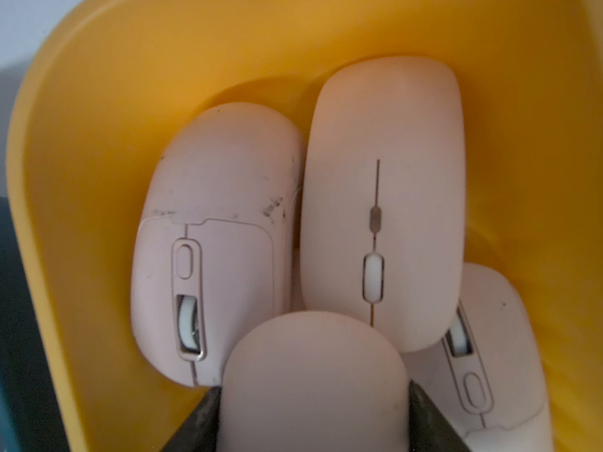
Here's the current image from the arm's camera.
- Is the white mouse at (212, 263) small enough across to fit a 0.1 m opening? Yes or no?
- yes
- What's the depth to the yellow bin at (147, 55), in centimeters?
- 9.0 cm
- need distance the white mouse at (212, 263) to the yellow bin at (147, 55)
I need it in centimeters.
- 6.5 cm
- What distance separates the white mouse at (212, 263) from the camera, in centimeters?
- 9.1 cm
